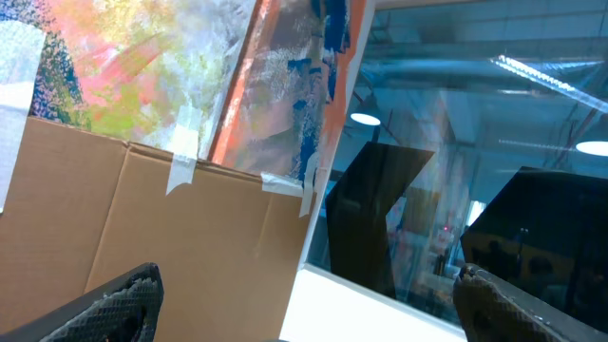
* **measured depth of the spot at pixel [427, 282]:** 31.6 in.
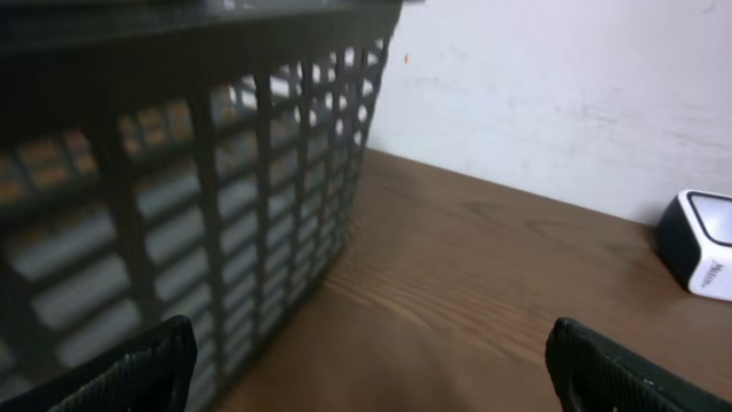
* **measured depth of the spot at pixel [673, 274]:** 18.6 in.
